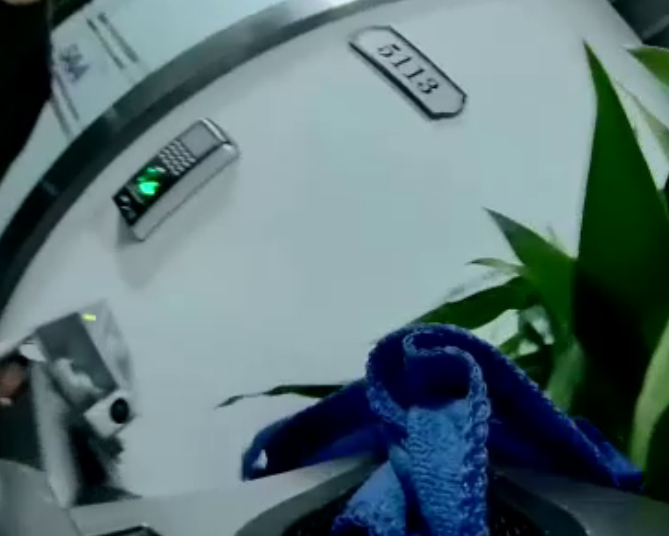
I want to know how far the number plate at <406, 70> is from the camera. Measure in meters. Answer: Roughly 0.436 m from the viewpoint.
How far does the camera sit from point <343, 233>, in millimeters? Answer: It's about 406 mm away.
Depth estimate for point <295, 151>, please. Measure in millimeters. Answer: I'd say 418 mm.
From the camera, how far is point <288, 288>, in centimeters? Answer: Its depth is about 39.6 cm.
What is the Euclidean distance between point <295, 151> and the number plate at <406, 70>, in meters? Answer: I get 0.243 m.
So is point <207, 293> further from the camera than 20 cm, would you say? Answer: Yes
